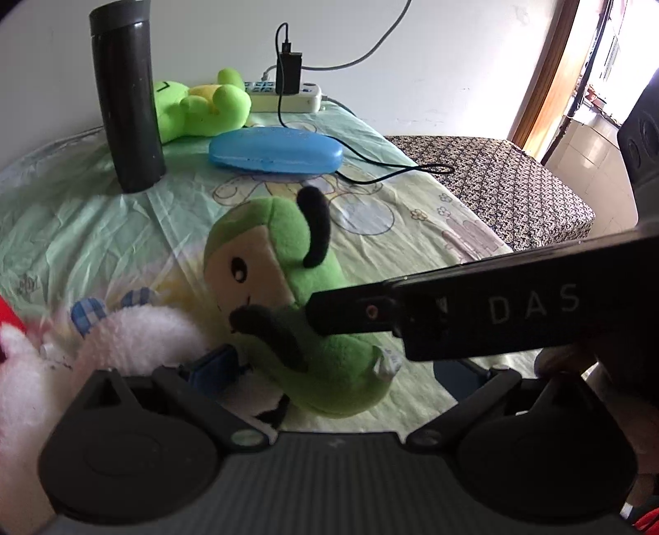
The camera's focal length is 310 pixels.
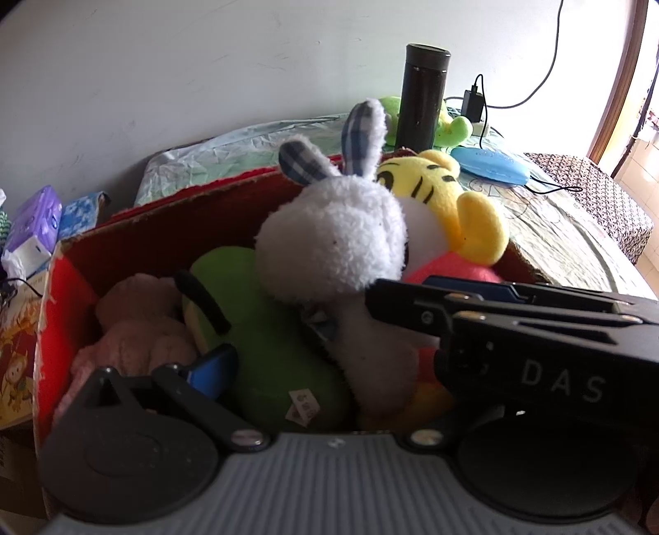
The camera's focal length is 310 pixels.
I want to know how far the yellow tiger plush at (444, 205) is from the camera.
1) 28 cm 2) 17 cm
2
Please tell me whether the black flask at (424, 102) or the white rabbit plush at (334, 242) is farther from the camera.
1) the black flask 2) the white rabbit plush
1
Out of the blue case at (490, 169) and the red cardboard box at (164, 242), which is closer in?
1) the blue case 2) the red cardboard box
2
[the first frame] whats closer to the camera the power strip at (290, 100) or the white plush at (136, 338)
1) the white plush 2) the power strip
1
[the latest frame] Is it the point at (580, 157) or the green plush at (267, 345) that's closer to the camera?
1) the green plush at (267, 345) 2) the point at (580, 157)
1
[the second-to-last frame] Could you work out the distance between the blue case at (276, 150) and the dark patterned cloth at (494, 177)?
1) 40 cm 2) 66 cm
2
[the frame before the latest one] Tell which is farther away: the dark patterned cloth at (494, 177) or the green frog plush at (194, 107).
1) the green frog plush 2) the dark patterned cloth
2
